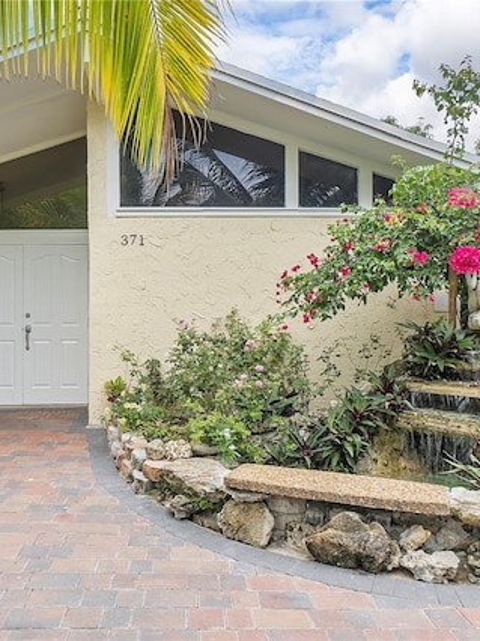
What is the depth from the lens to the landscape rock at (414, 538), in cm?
290.6
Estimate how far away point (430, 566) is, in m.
2.76
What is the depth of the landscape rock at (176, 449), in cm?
395.7
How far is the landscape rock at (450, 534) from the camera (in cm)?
290.9
